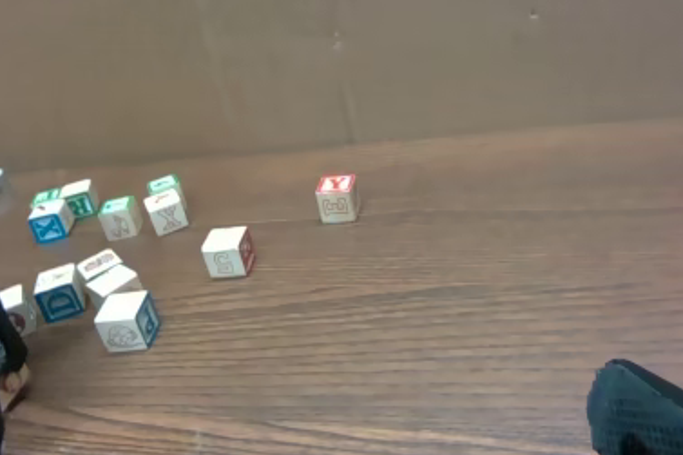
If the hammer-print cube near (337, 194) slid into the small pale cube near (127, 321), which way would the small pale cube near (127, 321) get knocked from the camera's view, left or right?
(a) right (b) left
(b) left
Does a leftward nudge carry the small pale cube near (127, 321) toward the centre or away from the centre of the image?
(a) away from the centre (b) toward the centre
(a) away from the centre
